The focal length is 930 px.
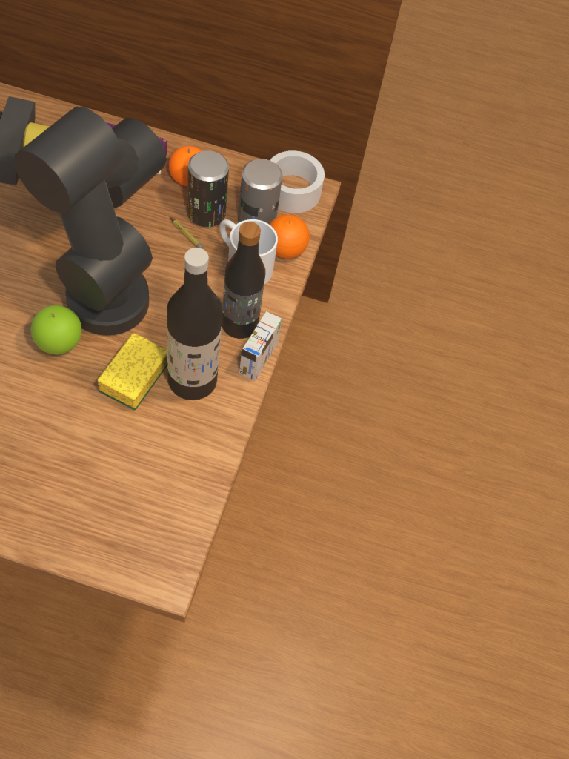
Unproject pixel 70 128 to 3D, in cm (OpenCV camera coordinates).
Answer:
(-28.0, -32.8, 122.0)

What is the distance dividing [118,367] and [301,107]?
792mm

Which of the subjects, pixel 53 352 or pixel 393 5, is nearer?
pixel 53 352

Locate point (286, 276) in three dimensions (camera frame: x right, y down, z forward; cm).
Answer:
(0.3, -17.1, 155.6)

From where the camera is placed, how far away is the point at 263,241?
5.056 ft

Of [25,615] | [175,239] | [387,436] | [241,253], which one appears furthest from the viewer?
[387,436]

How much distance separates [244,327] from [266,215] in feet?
0.706

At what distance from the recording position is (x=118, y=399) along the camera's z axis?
1395mm

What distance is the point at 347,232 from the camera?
2548 millimetres

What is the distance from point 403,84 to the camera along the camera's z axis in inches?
113.13

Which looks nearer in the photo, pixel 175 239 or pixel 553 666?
pixel 175 239

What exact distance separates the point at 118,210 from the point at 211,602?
86.8 centimetres

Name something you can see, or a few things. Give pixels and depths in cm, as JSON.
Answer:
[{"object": "box", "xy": [260, 345], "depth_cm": 139.5}, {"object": "can", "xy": [207, 188], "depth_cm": 150.5}]

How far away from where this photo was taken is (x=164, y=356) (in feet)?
4.631

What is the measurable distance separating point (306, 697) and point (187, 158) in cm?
109.2

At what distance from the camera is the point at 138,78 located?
196.5cm

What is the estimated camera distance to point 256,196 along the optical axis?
4.945ft

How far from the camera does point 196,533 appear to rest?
4.296 feet
